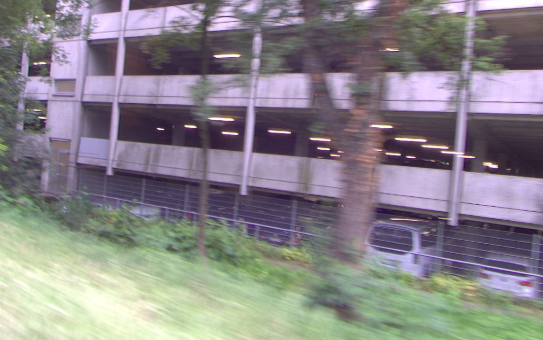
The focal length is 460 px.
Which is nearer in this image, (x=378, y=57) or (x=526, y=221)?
(x=378, y=57)

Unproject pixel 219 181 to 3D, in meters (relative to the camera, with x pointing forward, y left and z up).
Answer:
(17.99, 1.99, -0.43)

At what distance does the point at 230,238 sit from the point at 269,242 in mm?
3103

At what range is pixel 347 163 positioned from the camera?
5572mm

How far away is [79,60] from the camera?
22.5m

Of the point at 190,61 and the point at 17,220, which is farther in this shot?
the point at 190,61

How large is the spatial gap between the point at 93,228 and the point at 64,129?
27.2 ft

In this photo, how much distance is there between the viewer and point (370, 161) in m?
5.49

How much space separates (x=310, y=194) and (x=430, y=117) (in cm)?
471

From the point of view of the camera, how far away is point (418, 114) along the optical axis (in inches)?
557

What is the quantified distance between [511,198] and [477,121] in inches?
95.3

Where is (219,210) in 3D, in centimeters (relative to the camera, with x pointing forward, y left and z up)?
(1814, 203, -151)

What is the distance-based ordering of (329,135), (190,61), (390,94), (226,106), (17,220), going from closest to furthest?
(329,135) < (17,220) < (390,94) < (226,106) < (190,61)

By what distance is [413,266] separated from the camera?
14.4m

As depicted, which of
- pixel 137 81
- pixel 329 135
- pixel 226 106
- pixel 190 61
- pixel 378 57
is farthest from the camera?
pixel 190 61

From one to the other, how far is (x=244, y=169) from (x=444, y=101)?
7410 mm

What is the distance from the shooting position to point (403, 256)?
14567mm

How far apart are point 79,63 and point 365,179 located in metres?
20.6

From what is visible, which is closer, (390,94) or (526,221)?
(526,221)

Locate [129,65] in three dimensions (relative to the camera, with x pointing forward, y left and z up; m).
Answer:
(24.77, 7.52, 5.33)

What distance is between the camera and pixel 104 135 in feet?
78.1

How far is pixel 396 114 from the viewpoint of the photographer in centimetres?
1451

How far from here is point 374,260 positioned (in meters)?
14.6
